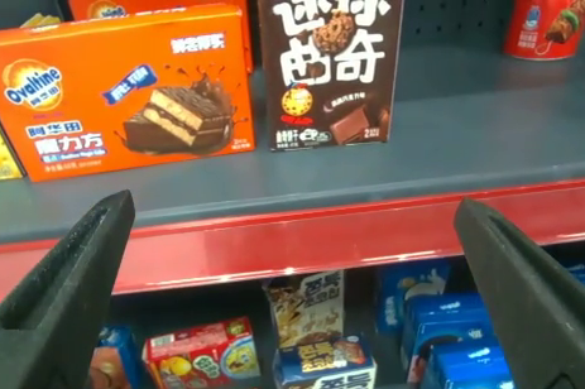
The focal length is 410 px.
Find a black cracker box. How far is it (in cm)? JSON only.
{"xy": [330, 38], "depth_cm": 26.7}
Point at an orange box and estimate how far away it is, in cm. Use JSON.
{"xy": [116, 92], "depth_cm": 27.9}
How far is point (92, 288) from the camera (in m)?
0.098
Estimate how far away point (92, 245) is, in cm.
10.0
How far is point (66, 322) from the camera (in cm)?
8.4
